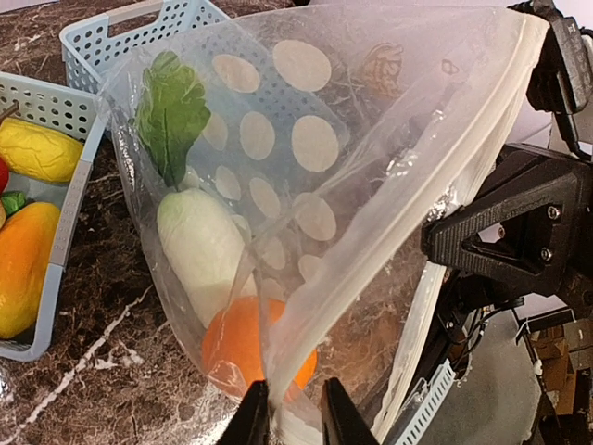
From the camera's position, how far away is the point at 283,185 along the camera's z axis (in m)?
0.179

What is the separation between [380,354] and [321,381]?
10.0cm

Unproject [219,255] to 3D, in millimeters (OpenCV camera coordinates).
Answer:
(-47, 21, 213)

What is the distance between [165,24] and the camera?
1.120 ft

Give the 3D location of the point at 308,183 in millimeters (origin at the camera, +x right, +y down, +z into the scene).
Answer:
(10, -21, 165)

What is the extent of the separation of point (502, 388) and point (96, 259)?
29.17 inches

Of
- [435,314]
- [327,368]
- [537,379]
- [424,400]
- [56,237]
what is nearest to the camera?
[56,237]

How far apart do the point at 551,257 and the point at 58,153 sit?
1.135 ft

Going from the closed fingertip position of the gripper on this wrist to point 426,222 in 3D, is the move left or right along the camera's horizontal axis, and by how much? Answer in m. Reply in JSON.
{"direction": "right", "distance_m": 0.058}

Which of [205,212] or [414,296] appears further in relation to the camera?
[205,212]

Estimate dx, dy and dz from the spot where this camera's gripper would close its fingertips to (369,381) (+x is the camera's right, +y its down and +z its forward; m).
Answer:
(0.096, 0.138, 0.255)

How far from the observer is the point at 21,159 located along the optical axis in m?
0.204

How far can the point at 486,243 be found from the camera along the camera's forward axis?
138 mm

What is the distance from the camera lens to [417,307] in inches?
5.42

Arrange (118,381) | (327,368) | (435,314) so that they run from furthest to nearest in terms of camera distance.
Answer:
(435,314) > (327,368) > (118,381)

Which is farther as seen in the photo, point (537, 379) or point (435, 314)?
point (537, 379)

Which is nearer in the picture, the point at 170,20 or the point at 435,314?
the point at 170,20

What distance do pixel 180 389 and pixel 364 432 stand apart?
0.779ft

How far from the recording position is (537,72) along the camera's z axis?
10.3cm

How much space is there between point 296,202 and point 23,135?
0.243 m

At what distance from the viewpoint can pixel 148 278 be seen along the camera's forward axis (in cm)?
27.0

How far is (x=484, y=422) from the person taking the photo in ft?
1.418

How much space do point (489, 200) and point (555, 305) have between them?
2.382 feet

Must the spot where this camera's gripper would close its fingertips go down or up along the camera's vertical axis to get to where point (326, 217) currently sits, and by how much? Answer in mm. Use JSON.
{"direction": "up", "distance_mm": 57}

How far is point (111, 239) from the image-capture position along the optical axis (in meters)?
0.264

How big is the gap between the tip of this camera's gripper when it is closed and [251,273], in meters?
0.123

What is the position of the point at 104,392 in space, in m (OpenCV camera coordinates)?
(-0.154, 0.141, 0.209)
